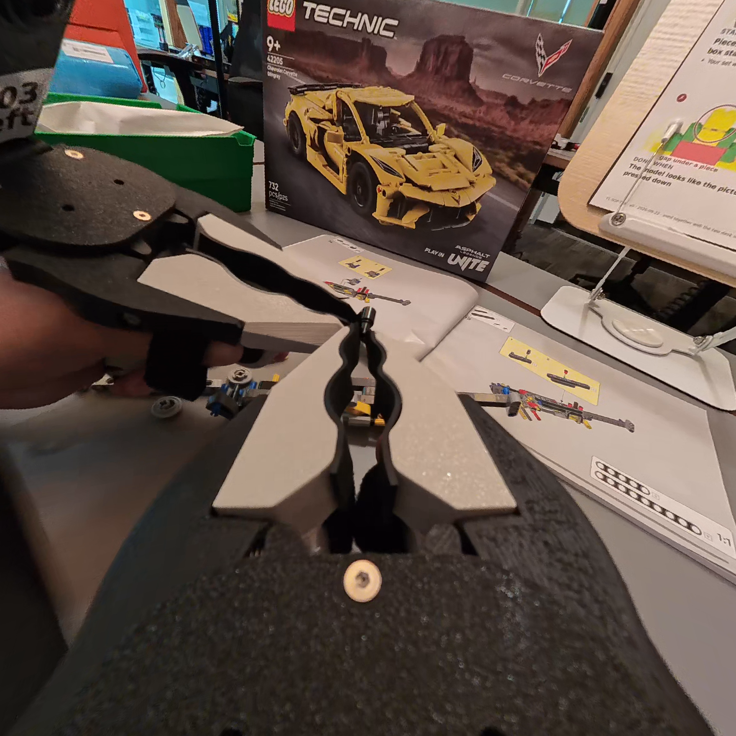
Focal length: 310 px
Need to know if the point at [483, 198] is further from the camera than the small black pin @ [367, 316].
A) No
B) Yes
B
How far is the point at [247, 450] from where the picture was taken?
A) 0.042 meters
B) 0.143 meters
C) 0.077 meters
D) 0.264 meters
C
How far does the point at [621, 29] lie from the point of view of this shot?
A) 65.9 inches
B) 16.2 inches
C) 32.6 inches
A
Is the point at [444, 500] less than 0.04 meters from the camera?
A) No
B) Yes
A
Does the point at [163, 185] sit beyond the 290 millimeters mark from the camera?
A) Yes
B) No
B
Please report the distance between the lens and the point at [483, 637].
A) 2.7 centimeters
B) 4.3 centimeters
B
